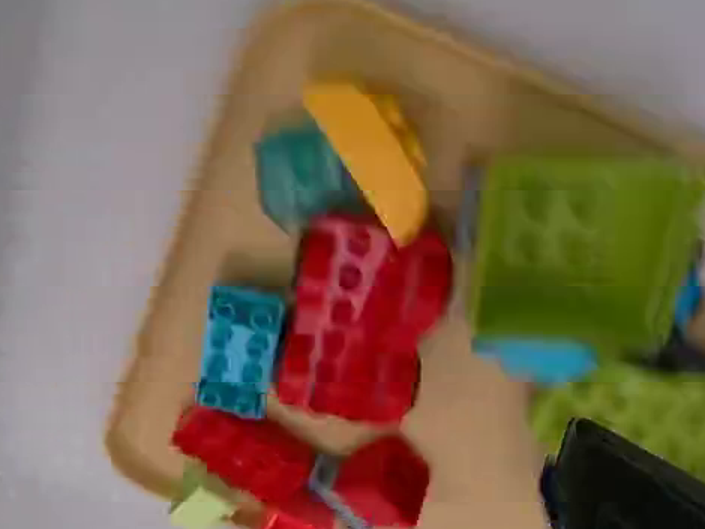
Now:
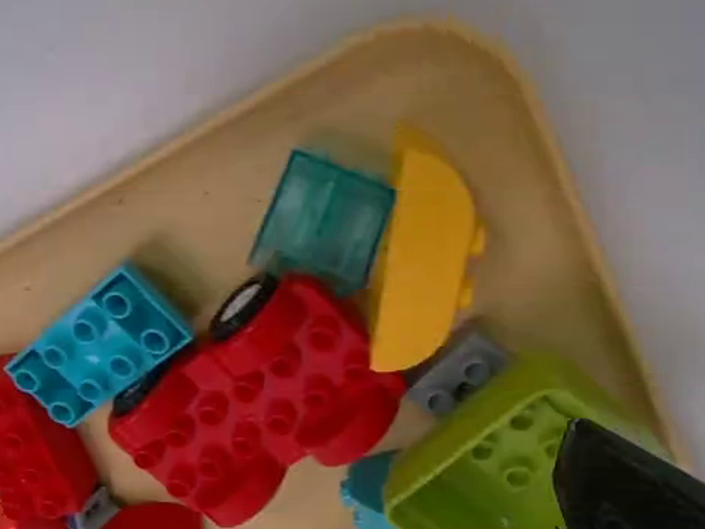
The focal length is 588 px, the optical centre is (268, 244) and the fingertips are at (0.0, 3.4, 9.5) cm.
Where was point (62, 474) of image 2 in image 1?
[279, 455]
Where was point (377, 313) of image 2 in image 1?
[374, 204]
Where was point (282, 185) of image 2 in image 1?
[264, 167]
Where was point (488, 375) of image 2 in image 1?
[482, 190]
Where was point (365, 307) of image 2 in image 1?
[374, 207]
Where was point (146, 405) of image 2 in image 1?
[287, 366]
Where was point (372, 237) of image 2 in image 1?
[339, 158]
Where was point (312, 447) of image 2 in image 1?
[410, 325]
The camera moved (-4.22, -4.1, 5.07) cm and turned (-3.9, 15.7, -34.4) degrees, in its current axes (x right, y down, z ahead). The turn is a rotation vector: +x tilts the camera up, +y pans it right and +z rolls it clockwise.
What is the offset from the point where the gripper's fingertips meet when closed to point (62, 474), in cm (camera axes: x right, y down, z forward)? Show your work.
Same point in image 1: (279, 455)
Lens distortion: small
Corrected for the turn = (279, 455) rotated by (3.9, -15.7, 34.4) degrees = (9, 344)
Shift in y = 344 - 474 = -130 px
Pixels from centre = 344 - 244 = 100 px
Depth = (focal length * move down - pixels from centre * move ahead) / shift = (588 * (-4.1) - 100 * 5.07) / (-130) = (-2410.8 - 507) / (-130) = -2917.8 / (-130) = 22.4 cm
Right of the camera: about -8.0 cm
Down from the camera: about 8.9 cm
Offset = (right, down, depth) - fingertips = (-8.0, 8.9, 22.4) - (0.0, 3.4, 9.5) = (-8.0, 5.5, 12.9) cm
Would the fingertips close on that exact spot? no
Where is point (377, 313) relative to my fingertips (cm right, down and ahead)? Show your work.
Same point in image 1: (374, 204)
Lens distortion: small
Corrected for the turn = (374, 204) rotated by (3.9, -15.7, 34.4) degrees = (237, 186)
Shift in x = 237 - 377 = -140 px
Pixels from centre = 237 - 268 = -31 px
Depth = (focal length * move right - pixels from centre * move ahead) / shift = (588 * (-4.22) - (-31) * 5.07) / (-140) = (-2481.36 - (-157.17)) / (-140) = -2324.19 / (-140) = 16.6 cm
Right of the camera = (x - centre x) * depth / focal length = (377 - 268) * 16.6 / 588 = 3.1 cm
Down from the camera = (y - centre y) * depth / focal length = (313 - 244) * 16.6 / 588 = 1.9 cm
Offset = (right, down, depth) - fingertips = (3.1, 1.9, 16.6) - (0.0, 3.4, 9.5) = (3.1, -1.5, 7.1) cm
Would the fingertips close on that exact spot? no
